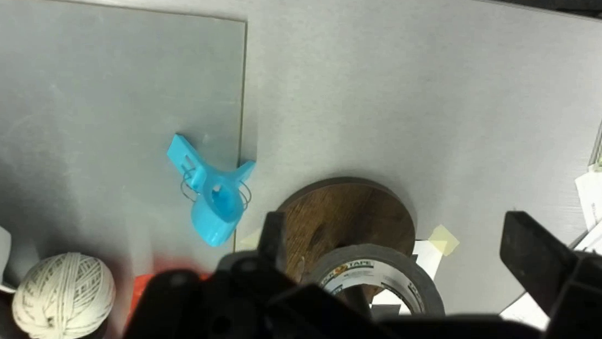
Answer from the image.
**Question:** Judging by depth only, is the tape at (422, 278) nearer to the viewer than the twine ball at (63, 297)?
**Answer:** Yes

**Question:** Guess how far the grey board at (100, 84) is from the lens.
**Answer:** 0.333 metres

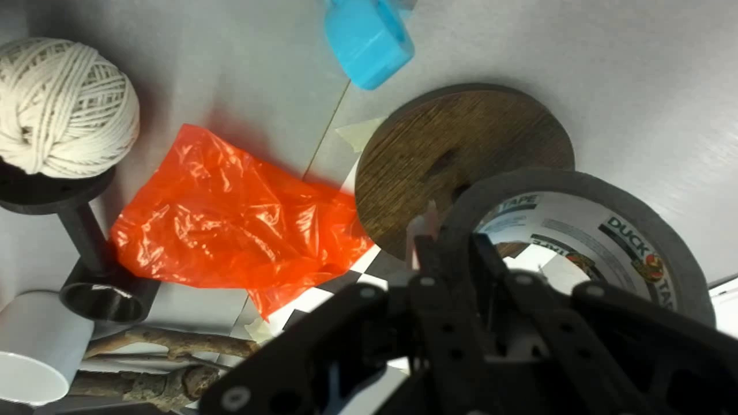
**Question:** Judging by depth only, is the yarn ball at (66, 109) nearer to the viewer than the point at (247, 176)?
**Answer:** Yes

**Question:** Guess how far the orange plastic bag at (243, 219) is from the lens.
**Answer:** 0.332 metres

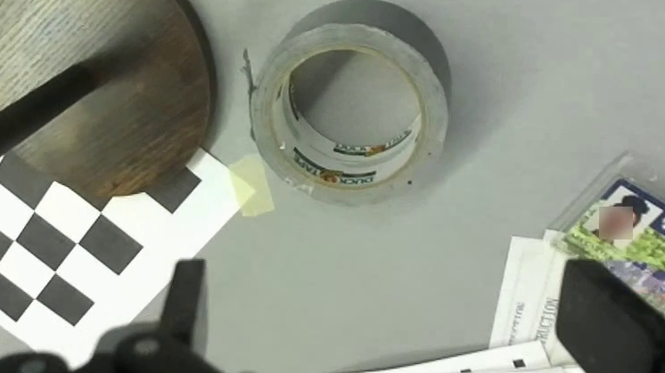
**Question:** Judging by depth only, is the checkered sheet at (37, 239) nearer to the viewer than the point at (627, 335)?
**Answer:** No

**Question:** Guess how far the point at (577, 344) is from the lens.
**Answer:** 0.158 metres

